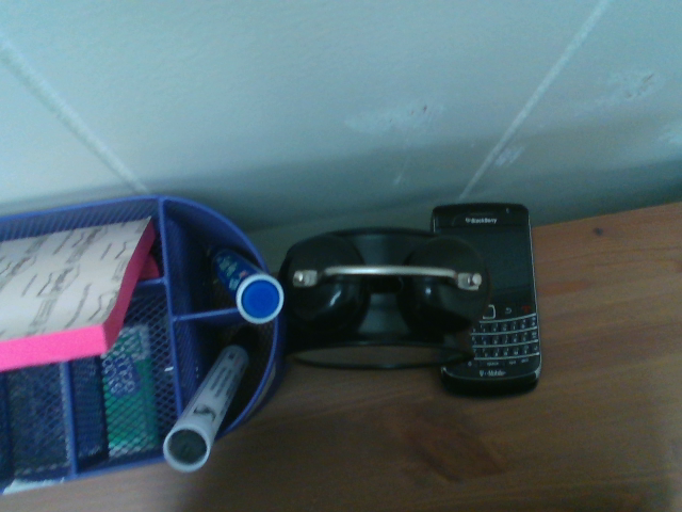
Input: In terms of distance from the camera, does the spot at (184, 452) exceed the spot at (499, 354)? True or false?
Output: False
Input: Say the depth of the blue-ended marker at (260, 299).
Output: Approx. 24.4 centimeters
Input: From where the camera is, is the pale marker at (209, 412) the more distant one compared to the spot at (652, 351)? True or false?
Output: False
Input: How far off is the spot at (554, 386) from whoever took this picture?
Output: Approx. 37.2 centimeters
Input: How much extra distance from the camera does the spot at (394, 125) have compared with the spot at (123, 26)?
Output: Approx. 9.9 centimeters
